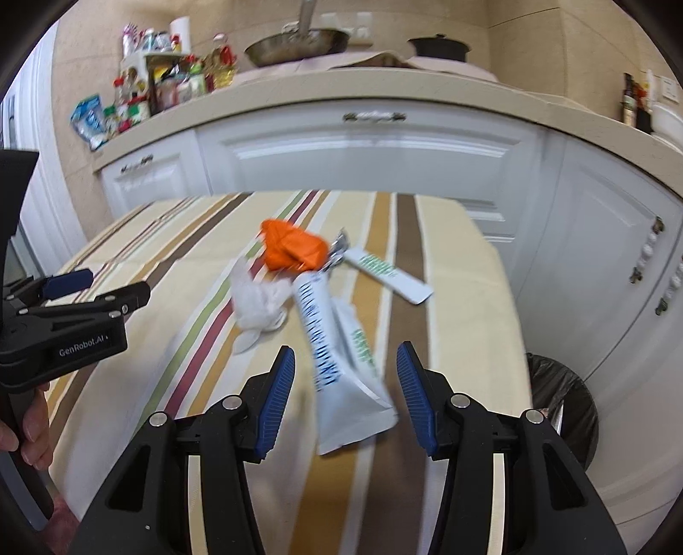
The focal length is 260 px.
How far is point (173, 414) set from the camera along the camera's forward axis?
0.134 metres

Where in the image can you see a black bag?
[563,405]

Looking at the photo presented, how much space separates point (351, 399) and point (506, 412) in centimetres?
9.9

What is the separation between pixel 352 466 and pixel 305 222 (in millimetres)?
281

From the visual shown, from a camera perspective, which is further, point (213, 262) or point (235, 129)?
point (235, 129)

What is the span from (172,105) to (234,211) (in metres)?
0.468

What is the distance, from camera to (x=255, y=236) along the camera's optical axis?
0.310 metres

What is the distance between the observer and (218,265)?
265 millimetres

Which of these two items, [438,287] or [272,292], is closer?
[272,292]

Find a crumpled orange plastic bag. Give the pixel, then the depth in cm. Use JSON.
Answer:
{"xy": [293, 250], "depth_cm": 20.2}

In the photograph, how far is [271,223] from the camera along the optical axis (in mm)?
211

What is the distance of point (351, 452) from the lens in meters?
0.120

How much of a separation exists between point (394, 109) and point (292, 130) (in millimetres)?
207

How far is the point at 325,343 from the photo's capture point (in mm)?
138

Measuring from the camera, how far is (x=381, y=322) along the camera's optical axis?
0.191 meters

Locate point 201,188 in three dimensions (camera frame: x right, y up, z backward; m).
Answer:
(-0.345, 0.237, -0.533)

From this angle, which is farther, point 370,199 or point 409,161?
point 409,161

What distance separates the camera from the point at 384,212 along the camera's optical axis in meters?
0.339

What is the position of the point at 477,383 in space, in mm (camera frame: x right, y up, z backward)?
(85, -61, -144)

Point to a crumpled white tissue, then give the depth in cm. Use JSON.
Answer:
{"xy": [258, 301], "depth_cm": 16.6}

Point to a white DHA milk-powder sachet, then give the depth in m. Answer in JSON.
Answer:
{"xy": [337, 354], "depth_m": 0.132}
